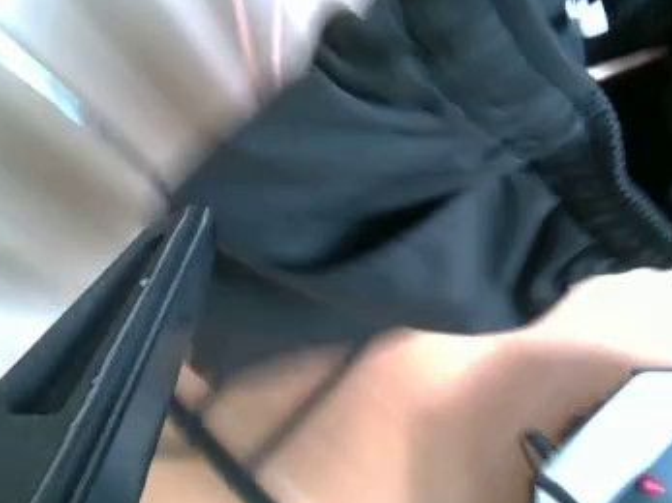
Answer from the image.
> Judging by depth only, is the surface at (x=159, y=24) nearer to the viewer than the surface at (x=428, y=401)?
Yep
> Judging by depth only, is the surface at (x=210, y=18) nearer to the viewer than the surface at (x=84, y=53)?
Nope
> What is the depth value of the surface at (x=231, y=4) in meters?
Depth: 1.20m.
